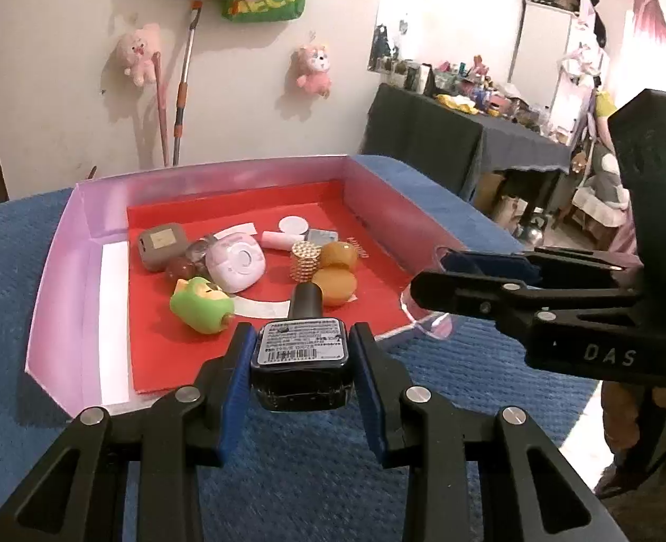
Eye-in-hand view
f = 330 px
Operator: How far into the scene is the dark nail-polish bottle @ (301, 368), counting from the camera, in centimetres? Tell me briefly.
Robot: 10.2 cm from the camera.
Operator: Could you figure out which of the point at (432, 47) and the pink tray @ (55, 281) is farther away? Tell me briefly.
Robot: I think the point at (432, 47).
Operator: What distance separates the point at (415, 351) from the camera, in centimetres? Tell me briefly.
Robot: It's 25.4 cm away.
Operator: What is the depth value of the point at (370, 21), in centimetres? Tell me briefly.
Robot: It's 122.9 cm away.
Operator: checking depth order, the point at (413, 250) or the point at (484, 90) nearer the camera? Tell me briefly.
Robot: The point at (413, 250).
Operator: The point at (168, 467) vs the point at (169, 126): is the first one farther from the camera?
Robot: No.
